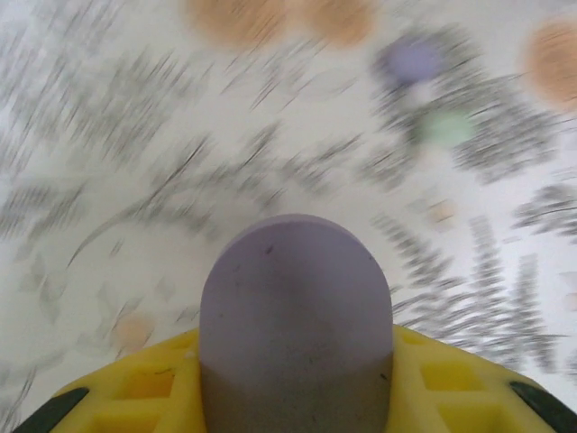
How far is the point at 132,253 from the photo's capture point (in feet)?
0.406

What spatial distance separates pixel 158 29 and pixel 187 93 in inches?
1.05

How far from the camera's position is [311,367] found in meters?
0.070

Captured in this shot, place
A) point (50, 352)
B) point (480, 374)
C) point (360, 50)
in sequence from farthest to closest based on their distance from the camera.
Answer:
1. point (360, 50)
2. point (50, 352)
3. point (480, 374)

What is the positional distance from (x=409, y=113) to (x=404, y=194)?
3.4 centimetres

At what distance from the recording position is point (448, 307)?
5.52 inches

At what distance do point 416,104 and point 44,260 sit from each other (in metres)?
0.151

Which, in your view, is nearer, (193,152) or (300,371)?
(300,371)

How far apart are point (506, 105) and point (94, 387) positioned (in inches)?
6.88

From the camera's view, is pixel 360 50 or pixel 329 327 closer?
pixel 329 327

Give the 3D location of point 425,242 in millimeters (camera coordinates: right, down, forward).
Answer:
(54, 10, 141)

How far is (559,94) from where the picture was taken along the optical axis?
0.155 metres

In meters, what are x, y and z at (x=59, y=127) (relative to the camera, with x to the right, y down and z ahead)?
(-0.082, -0.032, 0.123)

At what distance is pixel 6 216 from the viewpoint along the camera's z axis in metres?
0.119

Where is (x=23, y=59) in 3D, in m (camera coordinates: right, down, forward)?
(-0.094, -0.055, 0.123)

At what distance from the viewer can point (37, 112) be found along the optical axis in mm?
122

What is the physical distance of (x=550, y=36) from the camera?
0.157 metres

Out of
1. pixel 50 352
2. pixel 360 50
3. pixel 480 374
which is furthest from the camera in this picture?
pixel 360 50

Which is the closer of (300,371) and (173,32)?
(300,371)

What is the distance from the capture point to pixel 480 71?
5.90 inches

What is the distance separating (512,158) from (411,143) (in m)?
0.047

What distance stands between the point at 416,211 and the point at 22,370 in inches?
5.98

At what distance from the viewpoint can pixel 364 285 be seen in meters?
0.072
